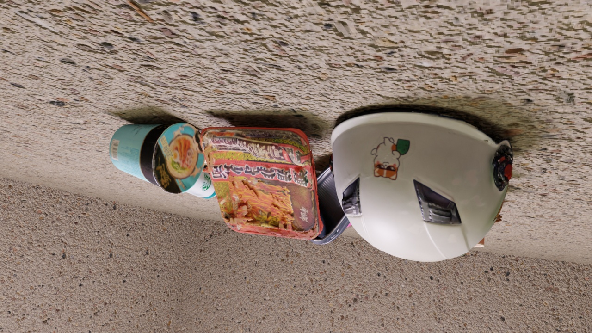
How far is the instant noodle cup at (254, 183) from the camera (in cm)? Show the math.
Opposite edges: (212, 181), (316, 181)
Actual size ≈ 15.3 cm
Size in pixels = 316 - 212 = 104 px
Focal length ≈ 420 px
Depth = focal length · actual size / size in pixels = 420 · 15.3 / 104 = 61.8 cm
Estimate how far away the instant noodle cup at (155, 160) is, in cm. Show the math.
Opposite edges: (110, 160), (204, 160)
Actual size ≈ 14.8 cm
Size in pixels = 204 - 110 = 94 px
Depth = focal length · actual size / size in pixels = 420 · 14.8 / 94 = 66.1 cm
